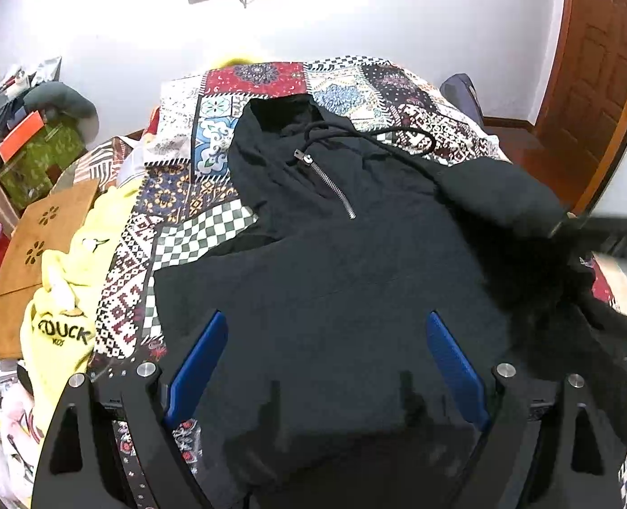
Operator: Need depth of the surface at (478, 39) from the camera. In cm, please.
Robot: approximately 102.1 cm
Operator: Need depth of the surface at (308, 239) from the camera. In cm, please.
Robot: approximately 29.0 cm
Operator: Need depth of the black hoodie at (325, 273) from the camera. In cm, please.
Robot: approximately 26.2 cm
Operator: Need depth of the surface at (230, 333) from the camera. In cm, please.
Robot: approximately 23.6 cm
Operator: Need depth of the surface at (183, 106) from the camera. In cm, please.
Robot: approximately 44.1 cm
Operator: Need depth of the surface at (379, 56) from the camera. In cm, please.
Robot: approximately 113.9 cm
